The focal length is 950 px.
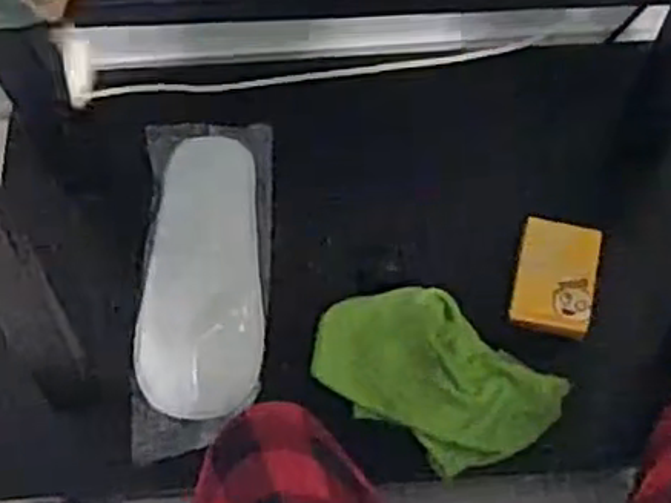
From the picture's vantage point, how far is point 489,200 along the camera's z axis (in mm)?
962

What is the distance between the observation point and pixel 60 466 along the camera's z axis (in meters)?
0.828

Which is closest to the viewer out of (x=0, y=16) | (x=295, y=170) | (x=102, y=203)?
(x=0, y=16)

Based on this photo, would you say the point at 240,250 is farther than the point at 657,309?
Yes

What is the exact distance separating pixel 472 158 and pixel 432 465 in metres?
0.338

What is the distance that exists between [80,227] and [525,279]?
1.285 feet

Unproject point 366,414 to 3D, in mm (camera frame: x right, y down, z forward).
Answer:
(26, 136, 791)

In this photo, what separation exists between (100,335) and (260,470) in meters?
0.256

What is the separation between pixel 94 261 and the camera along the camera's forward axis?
0.844m

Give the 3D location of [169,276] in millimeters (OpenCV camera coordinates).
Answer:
(-146, 22, 841)

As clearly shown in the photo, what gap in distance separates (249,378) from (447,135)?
13.49 inches

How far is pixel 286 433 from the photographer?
2.244 feet

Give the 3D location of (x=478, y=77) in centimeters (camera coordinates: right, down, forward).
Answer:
(14.4, -17.6, 95.9)

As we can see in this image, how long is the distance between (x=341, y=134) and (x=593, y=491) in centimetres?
46.0

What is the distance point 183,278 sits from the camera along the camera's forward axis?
840 mm

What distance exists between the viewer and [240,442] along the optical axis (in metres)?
0.688

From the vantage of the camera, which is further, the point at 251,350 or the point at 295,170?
the point at 295,170

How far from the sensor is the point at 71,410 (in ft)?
2.746

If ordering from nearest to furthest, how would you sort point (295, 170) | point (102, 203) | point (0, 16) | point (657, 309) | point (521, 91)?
point (0, 16) → point (657, 309) → point (102, 203) → point (521, 91) → point (295, 170)

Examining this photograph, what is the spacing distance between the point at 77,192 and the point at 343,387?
288 millimetres

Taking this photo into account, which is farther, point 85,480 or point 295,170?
point 295,170

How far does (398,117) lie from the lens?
1.002 m

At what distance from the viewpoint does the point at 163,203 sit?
873mm
